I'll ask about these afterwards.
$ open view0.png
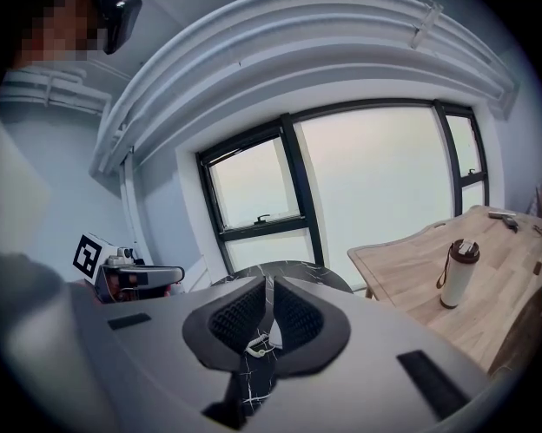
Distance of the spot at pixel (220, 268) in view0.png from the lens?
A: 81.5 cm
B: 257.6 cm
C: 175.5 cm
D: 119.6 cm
D: 119.6 cm

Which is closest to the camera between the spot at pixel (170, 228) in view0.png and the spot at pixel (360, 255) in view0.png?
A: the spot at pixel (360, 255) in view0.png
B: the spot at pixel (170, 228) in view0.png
A: the spot at pixel (360, 255) in view0.png

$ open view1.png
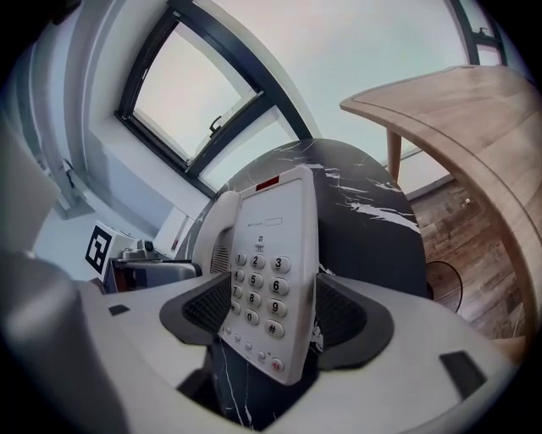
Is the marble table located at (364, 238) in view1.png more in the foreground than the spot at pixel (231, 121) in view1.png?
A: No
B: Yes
B: Yes

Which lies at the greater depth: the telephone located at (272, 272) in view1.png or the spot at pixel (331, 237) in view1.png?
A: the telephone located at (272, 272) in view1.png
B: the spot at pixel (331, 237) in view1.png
B: the spot at pixel (331, 237) in view1.png

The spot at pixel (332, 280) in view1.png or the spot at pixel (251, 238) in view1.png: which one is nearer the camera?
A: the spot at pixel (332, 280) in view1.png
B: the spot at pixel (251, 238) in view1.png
A: the spot at pixel (332, 280) in view1.png

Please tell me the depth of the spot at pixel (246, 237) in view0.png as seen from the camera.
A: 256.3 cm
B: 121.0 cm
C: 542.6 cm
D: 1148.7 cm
B: 121.0 cm

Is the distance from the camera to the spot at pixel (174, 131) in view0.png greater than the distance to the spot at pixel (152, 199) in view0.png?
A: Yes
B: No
B: No

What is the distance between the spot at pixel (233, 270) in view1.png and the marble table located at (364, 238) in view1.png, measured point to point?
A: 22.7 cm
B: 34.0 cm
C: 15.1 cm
C: 15.1 cm

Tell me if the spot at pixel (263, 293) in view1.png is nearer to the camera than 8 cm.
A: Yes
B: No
B: No

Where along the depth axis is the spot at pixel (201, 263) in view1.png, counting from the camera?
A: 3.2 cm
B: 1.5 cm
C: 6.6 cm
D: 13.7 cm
D: 13.7 cm

